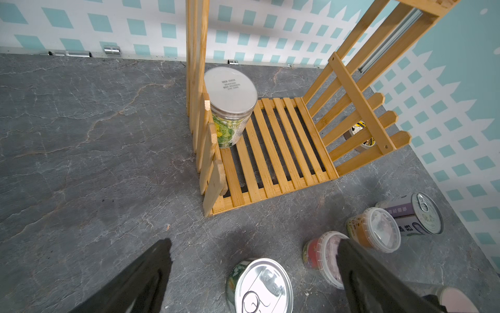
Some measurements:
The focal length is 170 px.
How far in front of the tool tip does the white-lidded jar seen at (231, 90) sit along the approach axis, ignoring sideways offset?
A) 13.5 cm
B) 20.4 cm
B) 20.4 cm
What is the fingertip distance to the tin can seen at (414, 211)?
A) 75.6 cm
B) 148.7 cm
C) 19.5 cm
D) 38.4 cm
D) 38.4 cm
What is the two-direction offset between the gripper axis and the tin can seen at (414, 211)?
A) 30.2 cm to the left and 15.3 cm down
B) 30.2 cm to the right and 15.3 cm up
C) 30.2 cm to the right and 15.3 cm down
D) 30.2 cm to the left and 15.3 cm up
C) 30.2 cm to the right and 15.3 cm down
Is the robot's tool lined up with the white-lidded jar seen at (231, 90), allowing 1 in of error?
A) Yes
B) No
B) No
